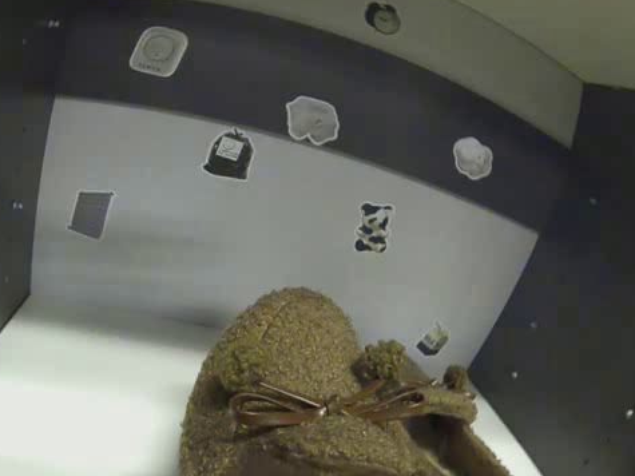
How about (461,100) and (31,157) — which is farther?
(461,100)

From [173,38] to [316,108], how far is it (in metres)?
0.132

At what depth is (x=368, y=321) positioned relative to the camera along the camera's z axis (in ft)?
1.390

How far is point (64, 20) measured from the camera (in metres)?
0.254

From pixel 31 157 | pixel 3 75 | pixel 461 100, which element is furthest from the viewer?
pixel 461 100

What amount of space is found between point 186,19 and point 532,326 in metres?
0.457

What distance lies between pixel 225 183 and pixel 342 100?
0.130 meters

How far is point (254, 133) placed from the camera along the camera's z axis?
1.117 ft

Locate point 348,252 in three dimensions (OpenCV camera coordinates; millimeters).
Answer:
(28, 14, 394)

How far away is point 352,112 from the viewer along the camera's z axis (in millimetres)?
356

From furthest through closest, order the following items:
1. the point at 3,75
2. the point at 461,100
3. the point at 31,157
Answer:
the point at 461,100 → the point at 31,157 → the point at 3,75

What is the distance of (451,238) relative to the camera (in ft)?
1.373

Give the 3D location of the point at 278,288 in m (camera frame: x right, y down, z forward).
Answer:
(-0.035, 0.052, 0.388)

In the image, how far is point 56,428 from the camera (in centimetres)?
19.6

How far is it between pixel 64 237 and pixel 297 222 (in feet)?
0.666

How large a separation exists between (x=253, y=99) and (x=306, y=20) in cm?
9.6

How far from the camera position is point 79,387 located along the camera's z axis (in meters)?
0.241

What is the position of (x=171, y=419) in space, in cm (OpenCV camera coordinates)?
(-9.3, 13.6, 24.6)

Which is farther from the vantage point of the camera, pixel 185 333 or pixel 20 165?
pixel 185 333

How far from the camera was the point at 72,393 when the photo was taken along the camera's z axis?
0.763 feet

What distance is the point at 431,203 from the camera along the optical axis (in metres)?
0.401
